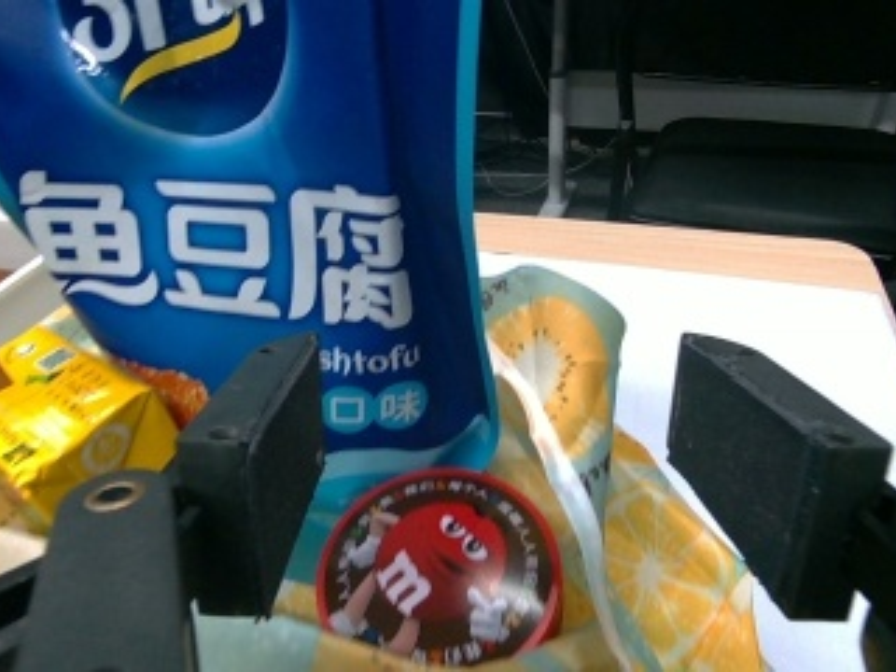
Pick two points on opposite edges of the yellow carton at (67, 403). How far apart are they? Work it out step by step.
Actual size ≈ 4.2 cm
Edges: (1, 478), (106, 361)
Size in pixels = sqrt((106 - 1)^2 + (478 - 361)^2) = 157 px
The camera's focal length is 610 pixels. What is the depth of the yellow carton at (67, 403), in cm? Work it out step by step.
Depth = focal length * actual size / size in pixels = 610 * 4.2 / 157 = 16.3 cm
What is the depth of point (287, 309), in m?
0.163
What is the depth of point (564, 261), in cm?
40.6
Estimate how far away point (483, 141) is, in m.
2.191
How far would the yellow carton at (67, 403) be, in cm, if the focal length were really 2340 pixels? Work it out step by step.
Depth = focal length * actual size / size in pixels = 2340 * 4.2 / 157 = 62.6 cm
